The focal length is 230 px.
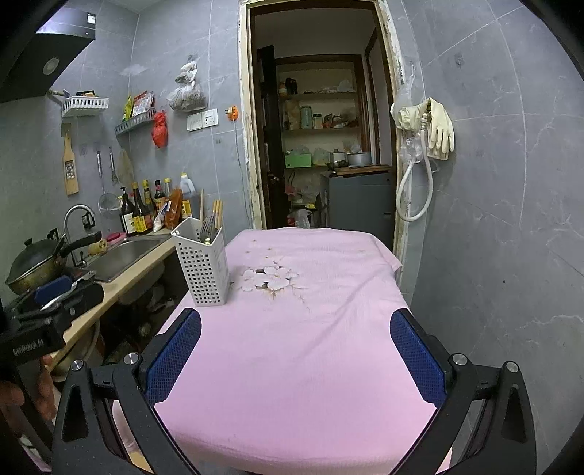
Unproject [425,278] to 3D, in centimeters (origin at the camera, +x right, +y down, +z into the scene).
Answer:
(65.0, 15.3, 96.7)

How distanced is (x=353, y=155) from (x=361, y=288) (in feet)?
4.384

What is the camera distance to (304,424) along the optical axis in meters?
0.205

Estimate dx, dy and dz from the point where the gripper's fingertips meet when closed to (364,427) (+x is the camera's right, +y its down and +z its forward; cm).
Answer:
(8.1, 17.4, 6.1)

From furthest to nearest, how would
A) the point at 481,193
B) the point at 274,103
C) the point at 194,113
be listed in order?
the point at 274,103 → the point at 194,113 → the point at 481,193

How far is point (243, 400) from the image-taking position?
240mm

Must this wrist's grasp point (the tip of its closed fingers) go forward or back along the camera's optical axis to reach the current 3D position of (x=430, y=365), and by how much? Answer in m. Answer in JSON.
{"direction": "back", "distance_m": 0.065}

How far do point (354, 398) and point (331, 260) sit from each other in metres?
0.386

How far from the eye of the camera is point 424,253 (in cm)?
98.0

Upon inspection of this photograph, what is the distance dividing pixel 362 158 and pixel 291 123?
92.8 cm

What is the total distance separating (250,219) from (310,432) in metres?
0.983

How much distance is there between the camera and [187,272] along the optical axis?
40.5 centimetres

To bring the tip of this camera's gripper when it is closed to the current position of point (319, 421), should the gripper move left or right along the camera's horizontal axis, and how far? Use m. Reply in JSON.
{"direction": "right", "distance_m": 0.030}

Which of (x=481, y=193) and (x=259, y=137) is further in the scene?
(x=259, y=137)

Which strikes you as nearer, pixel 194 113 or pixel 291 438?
pixel 291 438

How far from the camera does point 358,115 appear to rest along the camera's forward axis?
1892 mm

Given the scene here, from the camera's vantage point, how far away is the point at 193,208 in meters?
0.998

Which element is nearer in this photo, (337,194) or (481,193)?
(481,193)

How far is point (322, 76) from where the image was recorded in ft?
5.935

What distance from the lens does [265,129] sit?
1.642 m

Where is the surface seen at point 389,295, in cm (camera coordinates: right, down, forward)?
(19.4, 9.7, 41.9)

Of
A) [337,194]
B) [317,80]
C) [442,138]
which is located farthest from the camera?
[317,80]

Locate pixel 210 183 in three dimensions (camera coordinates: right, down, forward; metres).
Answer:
(-0.413, -0.313, 1.027)

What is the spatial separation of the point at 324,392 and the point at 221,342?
190mm

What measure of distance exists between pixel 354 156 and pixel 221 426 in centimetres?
166.4

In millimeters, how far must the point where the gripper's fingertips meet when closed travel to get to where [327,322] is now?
269

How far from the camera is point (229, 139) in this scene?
93.4cm
